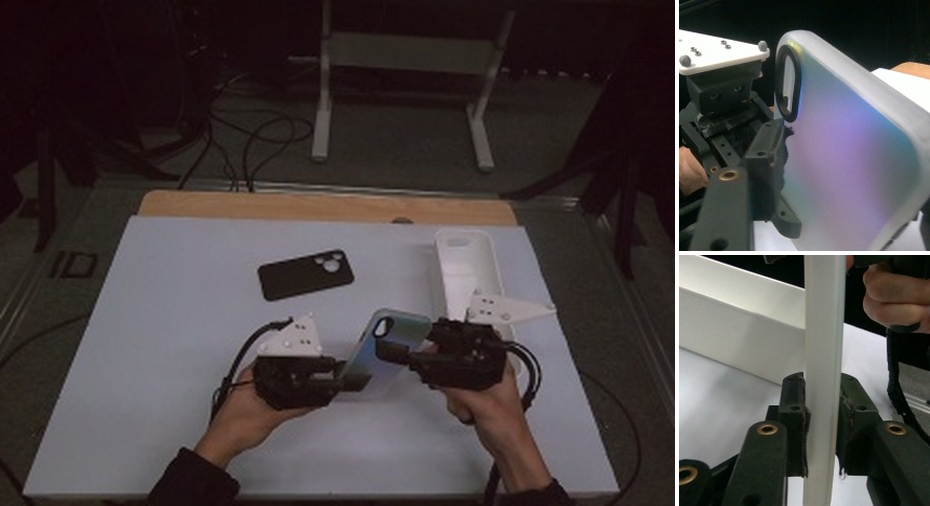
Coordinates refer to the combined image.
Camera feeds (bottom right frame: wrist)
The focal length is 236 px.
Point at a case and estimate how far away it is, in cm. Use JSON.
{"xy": [824, 380], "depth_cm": 7.6}
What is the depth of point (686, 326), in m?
0.289
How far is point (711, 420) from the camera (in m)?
0.253
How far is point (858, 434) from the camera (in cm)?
7.9
